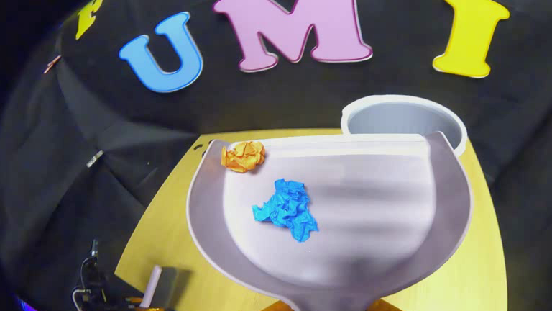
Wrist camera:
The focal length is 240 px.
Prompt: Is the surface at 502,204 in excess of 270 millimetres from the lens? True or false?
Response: true

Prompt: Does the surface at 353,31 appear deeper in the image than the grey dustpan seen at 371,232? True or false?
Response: true

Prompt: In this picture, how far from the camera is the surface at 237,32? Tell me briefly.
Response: That's 474 millimetres.

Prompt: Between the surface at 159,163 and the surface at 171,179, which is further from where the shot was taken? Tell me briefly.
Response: The surface at 159,163 lies farther out.

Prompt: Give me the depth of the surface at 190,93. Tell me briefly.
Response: Looks like 670 millimetres.

